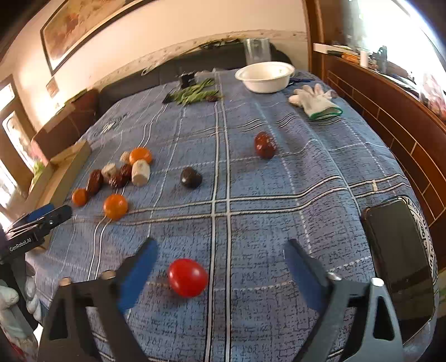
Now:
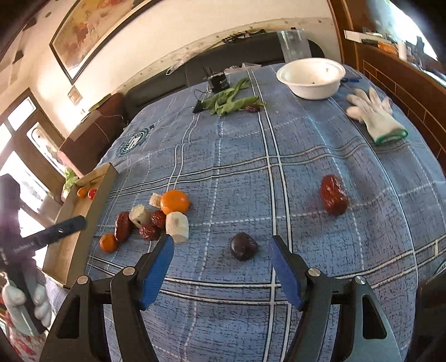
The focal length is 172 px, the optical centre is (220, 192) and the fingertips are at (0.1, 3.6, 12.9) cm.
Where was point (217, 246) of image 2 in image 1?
[171, 182]
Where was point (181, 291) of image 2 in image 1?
[139, 218]
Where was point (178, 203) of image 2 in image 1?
[143, 155]
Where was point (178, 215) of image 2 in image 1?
[142, 162]
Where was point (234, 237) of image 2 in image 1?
[183, 170]
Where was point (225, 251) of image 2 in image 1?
[177, 185]
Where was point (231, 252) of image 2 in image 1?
[181, 184]
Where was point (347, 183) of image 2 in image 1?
[278, 140]
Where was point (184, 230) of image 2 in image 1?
[146, 172]
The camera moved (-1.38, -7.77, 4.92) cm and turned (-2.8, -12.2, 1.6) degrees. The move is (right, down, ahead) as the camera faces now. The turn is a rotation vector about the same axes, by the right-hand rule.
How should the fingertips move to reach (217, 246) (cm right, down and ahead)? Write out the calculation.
Same point in image 1: (171, 182)
Lens distortion: small
With the camera's turn undone = (171, 182) rotated by (2.8, 12.2, -1.6) degrees = (208, 175)
Disparity in y = 175 - 246 = -71 px
Pixels from centre = 175 - 192 = -17 px
Depth = (focal length * move down - pixels from centre * move ahead) / disparity = (172 * (-7.77) - (-17) * 4.92) / (-71) = (-1336.44 - (-83.64)) / (-71) = -1252.8 / (-71) = 17.6 cm
Right of the camera ≈ -0.3 cm
Down from the camera ≈ 5.8 cm
Offset = (right, down, depth) - fingertips = (-0.3, 5.8, 17.6) - (0.1, 3.6, 12.9) = (-0.4, 2.2, 4.7) cm
Between the fingers? no
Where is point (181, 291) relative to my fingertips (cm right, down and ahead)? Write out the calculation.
Same point in image 1: (139, 218)
Lens distortion: too large to triangulate
Depth by eye ≈ 15.2 cm
Right of the camera ≈ -3.9 cm
Down from the camera ≈ 10.2 cm
Offset = (right, down, depth) - fingertips = (-3.9, 10.2, 15.2) - (0.1, 3.6, 12.9) = (-4.0, 6.6, 2.3) cm
Between the fingers? no
